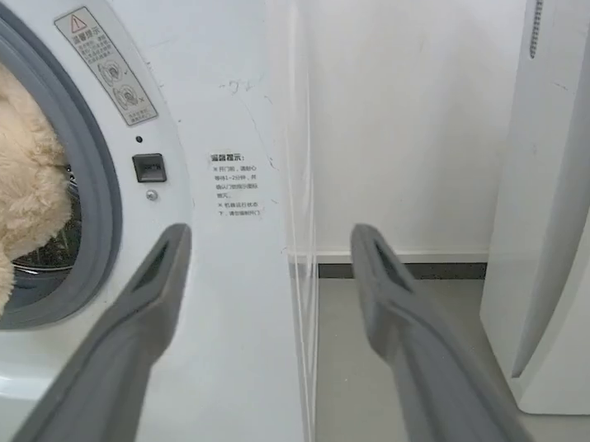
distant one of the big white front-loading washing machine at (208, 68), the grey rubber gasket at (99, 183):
The grey rubber gasket
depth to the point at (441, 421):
2.6 inches
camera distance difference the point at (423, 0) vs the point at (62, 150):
14.5 inches
